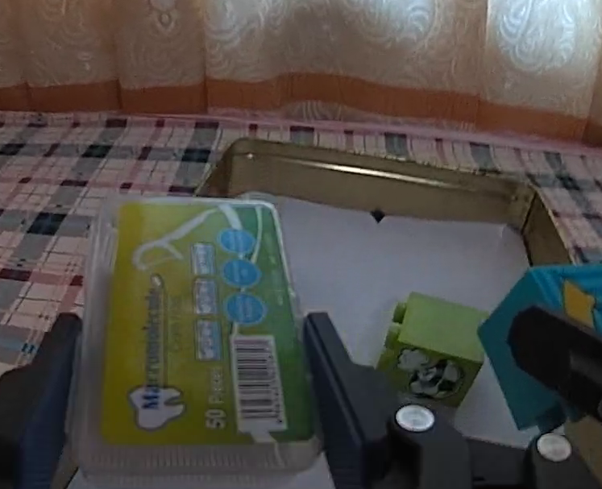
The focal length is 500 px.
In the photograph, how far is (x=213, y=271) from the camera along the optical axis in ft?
0.39

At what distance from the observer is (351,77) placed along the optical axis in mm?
460

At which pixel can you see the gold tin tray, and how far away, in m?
(375, 173), 0.301 m

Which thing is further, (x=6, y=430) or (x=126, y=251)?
(x=126, y=251)

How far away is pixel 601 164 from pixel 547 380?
16.96 inches

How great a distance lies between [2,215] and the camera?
292 mm

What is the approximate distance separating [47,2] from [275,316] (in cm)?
41.7

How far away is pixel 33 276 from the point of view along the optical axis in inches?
9.86

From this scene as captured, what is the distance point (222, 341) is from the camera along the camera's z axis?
10.5 centimetres

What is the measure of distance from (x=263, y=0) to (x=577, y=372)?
1.280 ft

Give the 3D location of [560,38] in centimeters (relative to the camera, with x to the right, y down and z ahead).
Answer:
(27.0, -19.1, 41.2)

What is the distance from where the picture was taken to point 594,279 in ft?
0.47

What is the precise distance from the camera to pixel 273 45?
16.90 inches

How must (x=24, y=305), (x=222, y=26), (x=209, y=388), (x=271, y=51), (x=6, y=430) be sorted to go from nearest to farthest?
(x=6, y=430) < (x=209, y=388) < (x=24, y=305) < (x=222, y=26) < (x=271, y=51)

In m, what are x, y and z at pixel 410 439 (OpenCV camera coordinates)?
(0.020, 0.033, 0.079)

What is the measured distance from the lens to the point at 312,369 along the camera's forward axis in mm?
106

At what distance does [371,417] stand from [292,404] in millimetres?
21

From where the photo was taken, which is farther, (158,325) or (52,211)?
(52,211)

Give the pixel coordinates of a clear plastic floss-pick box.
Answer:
(198,334)
